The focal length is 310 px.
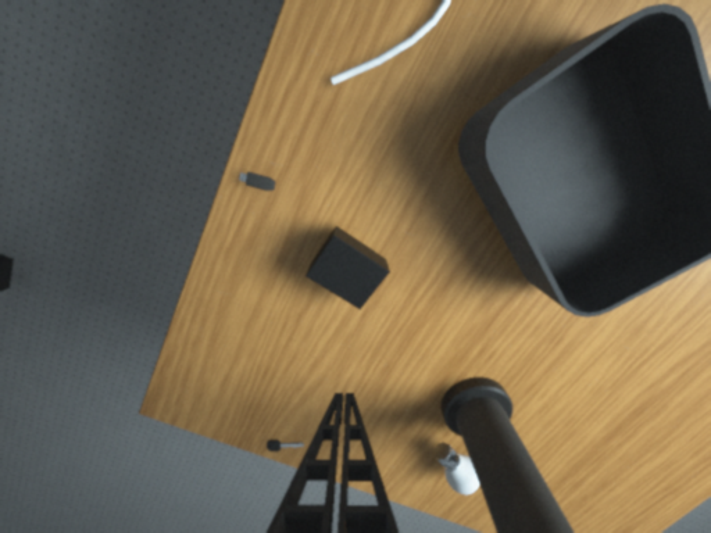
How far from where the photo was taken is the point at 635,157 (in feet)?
0.994

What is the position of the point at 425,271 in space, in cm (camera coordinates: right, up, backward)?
(8.0, -0.6, -34.7)

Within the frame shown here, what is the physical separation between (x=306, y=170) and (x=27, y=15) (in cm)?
103.6

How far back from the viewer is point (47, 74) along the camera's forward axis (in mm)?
805

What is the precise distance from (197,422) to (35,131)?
996mm

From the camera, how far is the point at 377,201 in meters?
0.319

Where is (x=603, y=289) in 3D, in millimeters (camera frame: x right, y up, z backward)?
(251, -23, -310)

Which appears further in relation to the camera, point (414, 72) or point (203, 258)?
point (203, 258)

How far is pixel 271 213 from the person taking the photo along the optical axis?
32.3 centimetres

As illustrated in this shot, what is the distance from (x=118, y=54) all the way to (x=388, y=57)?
2.963 ft

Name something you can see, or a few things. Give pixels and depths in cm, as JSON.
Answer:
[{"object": "plug", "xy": [257, 181], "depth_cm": 30.6}, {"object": "bulb", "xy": [457, 469], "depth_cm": 41.0}, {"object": "box", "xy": [347, 268], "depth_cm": 30.2}, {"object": "bin", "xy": [601, 163], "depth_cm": 30.4}, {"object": "key", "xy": [279, 444], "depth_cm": 43.6}]

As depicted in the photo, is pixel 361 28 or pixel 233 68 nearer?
pixel 361 28

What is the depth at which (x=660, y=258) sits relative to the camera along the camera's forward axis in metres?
0.298

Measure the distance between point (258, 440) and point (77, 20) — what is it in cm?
108.1

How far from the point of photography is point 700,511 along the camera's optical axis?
145.4 centimetres

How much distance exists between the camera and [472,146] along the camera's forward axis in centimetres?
26.5

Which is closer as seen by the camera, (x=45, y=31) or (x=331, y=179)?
(x=331, y=179)

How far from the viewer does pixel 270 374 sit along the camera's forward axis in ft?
1.301
